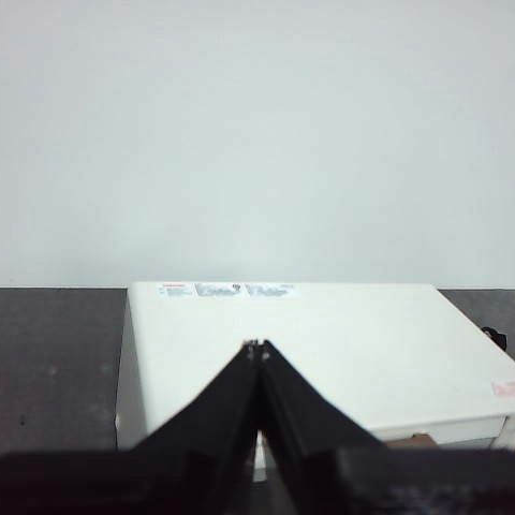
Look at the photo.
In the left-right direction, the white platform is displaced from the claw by 11.9 centimetres right.
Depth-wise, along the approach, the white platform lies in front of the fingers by 27.5 centimetres.
